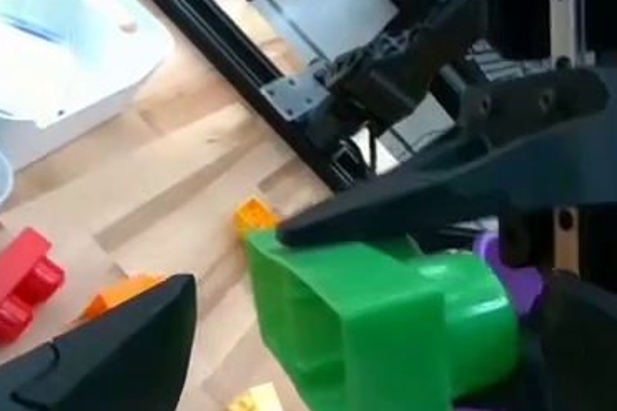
**Question:** When the green block at pixel [385, 318] is pulled away from the orange block at pixel [251, 210], which side of the green block at pixel [385, 318] goes first, right or left?
**Answer:** Right.

**Question:** A robot reported the orange block at pixel [251, 210] as the more distant object compared with the green block at pixel [385, 318]. Was that report accurate?
**Answer:** Yes.

**Question:** To come at the orange block at pixel [251, 210] from its side facing away from the gripper, should you approach it from its right or left, in the camera's view?
**Answer:** Left.

